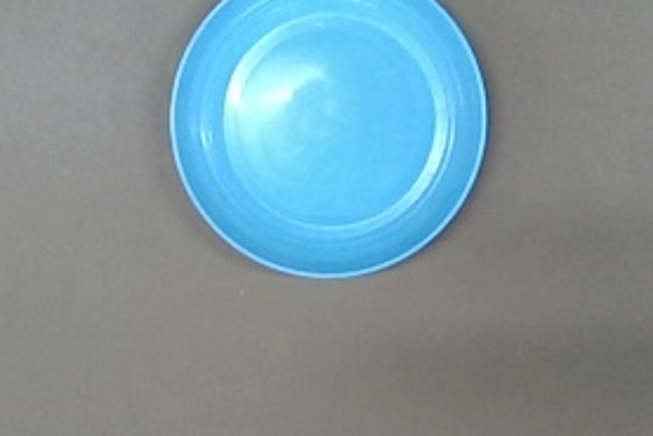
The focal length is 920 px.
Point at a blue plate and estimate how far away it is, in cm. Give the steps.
Pixel: (331, 88)
Edges: (173, 119), (484, 119)
Span in the image = 484 - 173 = 311 px
Physical span ≈ 19.7 cm
Distance from the camera = focal length · physical span / span in the image = 920 · 19.7 / 311 = 58.3 cm
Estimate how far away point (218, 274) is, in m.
0.612
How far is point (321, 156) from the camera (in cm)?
59.5
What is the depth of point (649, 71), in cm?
59.0
